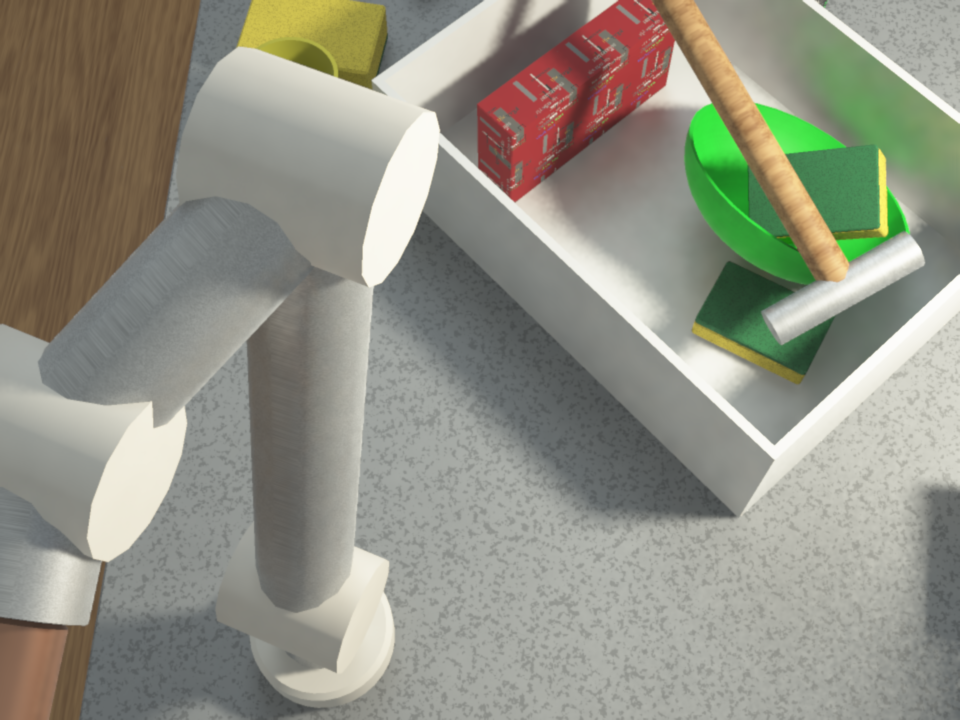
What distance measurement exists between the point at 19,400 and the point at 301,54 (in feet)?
1.80

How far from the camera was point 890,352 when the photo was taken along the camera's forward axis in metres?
0.84

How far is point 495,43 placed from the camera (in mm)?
1011

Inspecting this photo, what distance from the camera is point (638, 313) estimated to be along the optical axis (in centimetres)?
98.6

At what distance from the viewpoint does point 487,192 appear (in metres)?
0.90

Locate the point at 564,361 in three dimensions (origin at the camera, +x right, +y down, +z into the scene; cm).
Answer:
(6.5, 0.1, 97.1)

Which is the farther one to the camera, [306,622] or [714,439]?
[714,439]

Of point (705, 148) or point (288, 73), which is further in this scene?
point (705, 148)

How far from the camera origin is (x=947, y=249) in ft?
3.32

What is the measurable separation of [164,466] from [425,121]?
7.18 inches

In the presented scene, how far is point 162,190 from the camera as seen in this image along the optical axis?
2.02 m

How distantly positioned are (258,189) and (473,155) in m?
0.58

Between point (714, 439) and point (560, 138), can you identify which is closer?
point (714, 439)

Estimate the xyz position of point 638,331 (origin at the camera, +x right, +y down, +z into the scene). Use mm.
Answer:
(106, -19, 849)

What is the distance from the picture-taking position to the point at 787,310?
0.86 m

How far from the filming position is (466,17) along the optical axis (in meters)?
0.96

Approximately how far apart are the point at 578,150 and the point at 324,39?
230 mm
